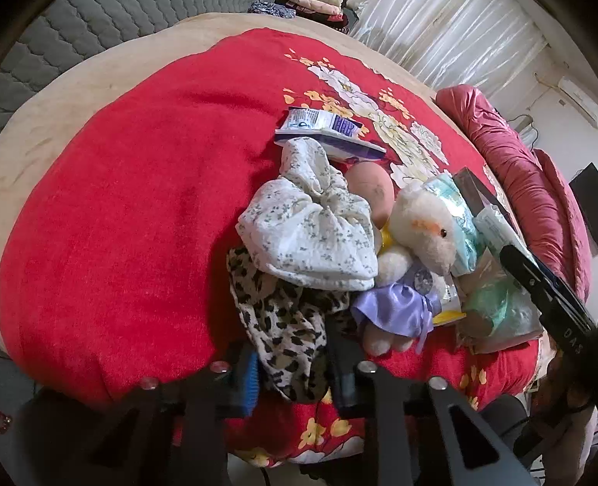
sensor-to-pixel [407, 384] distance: 0.06 metres.
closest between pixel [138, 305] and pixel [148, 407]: Pixel [148, 407].
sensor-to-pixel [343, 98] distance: 0.32 metres.
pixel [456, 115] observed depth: 0.86 metres.
